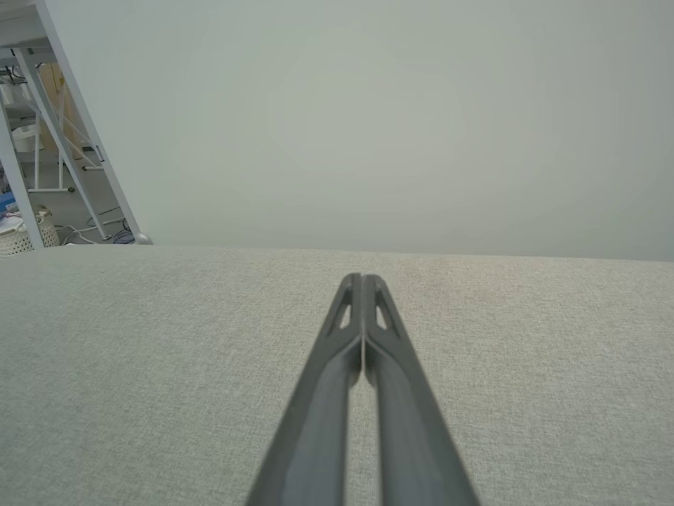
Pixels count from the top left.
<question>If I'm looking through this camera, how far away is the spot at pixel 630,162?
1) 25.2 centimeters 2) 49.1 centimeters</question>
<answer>2</answer>
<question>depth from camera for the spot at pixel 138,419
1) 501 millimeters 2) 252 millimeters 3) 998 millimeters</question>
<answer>2</answer>
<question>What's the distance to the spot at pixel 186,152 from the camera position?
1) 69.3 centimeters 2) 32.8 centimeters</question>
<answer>1</answer>
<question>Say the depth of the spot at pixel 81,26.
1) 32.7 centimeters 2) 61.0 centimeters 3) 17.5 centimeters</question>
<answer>2</answer>
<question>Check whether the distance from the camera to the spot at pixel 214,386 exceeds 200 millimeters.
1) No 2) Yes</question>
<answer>2</answer>
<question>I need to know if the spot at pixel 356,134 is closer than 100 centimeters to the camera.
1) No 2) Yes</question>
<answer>2</answer>
